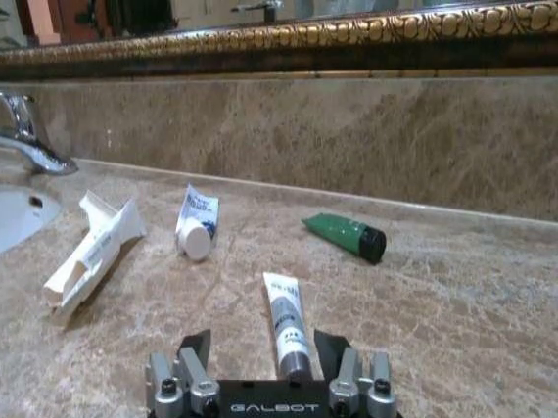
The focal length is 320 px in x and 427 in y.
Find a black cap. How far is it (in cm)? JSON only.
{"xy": [373, 246], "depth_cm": 32.5}
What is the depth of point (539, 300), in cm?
27.6
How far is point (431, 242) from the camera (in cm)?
35.8
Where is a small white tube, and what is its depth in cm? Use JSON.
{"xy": [286, 323], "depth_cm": 23.6}
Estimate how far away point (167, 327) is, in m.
0.270
